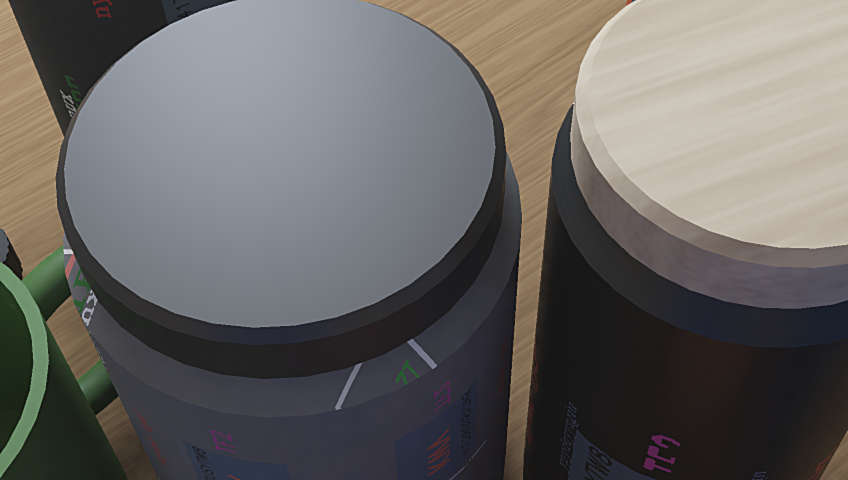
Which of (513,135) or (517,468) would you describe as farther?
(513,135)

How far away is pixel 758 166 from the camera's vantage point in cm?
18.4

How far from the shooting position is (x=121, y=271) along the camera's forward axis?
199mm

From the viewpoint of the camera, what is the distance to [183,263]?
200 millimetres

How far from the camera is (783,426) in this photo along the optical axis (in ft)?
0.695

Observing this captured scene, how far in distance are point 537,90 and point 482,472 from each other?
0.513 feet

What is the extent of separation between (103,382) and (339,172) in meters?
0.124

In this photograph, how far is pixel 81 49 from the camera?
0.275 metres

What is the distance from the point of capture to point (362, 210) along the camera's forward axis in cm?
20.5

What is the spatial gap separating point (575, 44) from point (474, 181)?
0.203 metres

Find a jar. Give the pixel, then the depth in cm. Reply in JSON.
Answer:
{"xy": [298, 246], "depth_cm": 20.1}

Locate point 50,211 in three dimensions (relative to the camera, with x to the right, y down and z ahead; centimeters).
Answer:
(-11.1, -0.8, 36.5)

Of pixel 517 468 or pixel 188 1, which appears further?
pixel 517 468

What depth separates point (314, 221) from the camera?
204 mm

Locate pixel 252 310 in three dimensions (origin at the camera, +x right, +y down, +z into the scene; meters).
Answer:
(-0.027, 0.011, 0.194)

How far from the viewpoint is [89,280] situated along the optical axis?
205 mm

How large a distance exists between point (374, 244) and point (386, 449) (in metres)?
0.044

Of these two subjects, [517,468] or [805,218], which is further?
[517,468]
